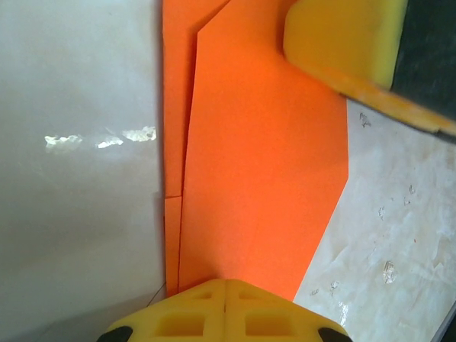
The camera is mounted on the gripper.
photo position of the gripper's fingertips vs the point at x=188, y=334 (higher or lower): Higher.
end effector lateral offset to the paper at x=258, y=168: Right: 11 millimetres.
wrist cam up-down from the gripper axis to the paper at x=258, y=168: Up: 34 millimetres.
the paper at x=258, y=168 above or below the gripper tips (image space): Above.
